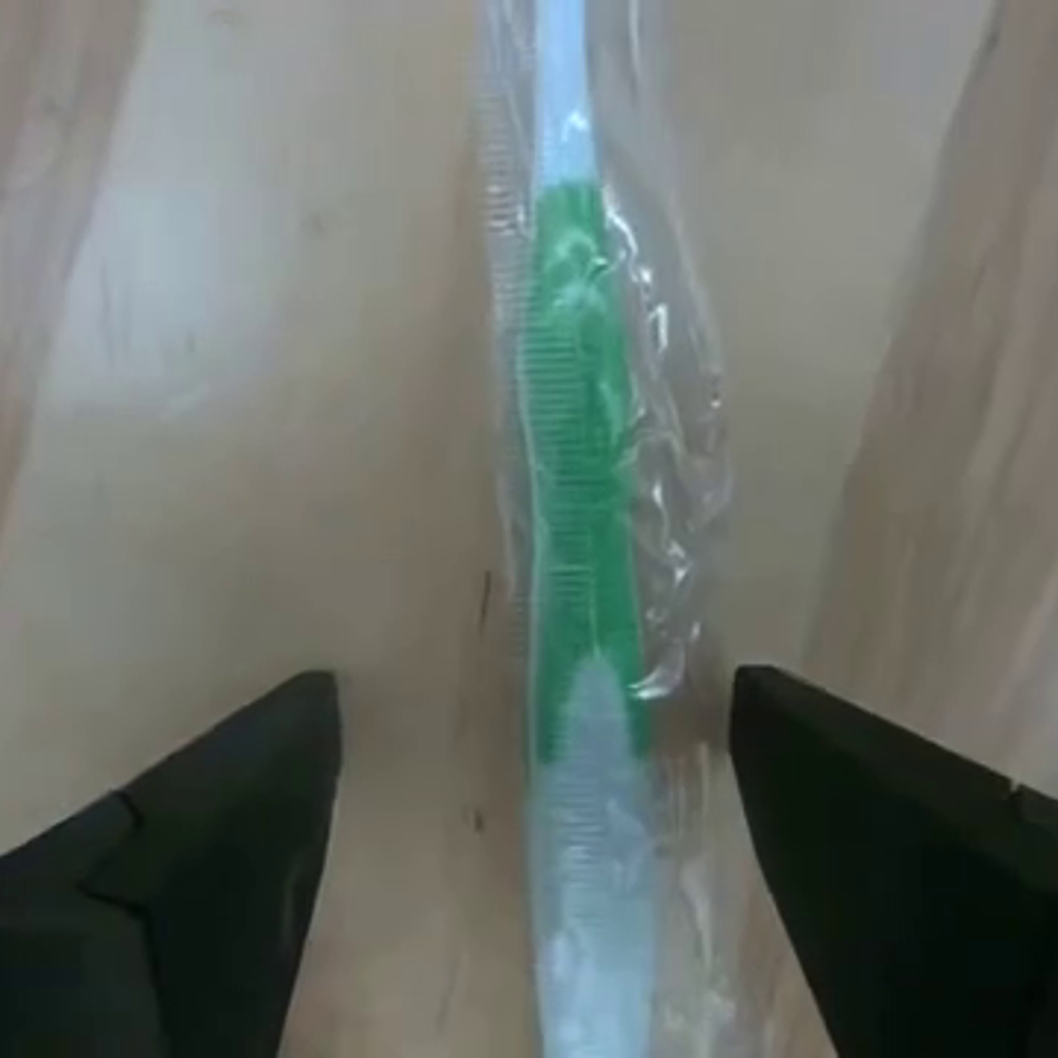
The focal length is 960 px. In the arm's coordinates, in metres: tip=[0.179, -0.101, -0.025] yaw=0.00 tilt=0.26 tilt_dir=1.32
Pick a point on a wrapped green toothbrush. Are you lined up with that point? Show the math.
Wrapped green toothbrush: pixel (583, 559)
Spot straight below the gripper: (543, 704)
Error right in the image ≈ 0.002 m
Error up in the image ≈ 0.017 m
Image right, in the arm's axes = (cos(yaw), sin(yaw)) = (cos(0.00), sin(0.00)) = (1.000, 0.000)
Image up, in the arm's axes = (-sin(yaw), cos(yaw)) = (0.000, 1.000)
Move = error right * image right + error up * image up = 0.002 * (1.000, 0.000) + 0.017 * (0.000, 1.000) = (0.002, 0.017) m
New position = tip + move = (0.179, -0.101) + (0.002, 0.017) = (0.181, -0.084) m
Distance to move = sqrt(0.002^2 + 0.017^2) = 0.017 m
Lined up (within 0.02 m)? 0.017 < 0.02, so yes
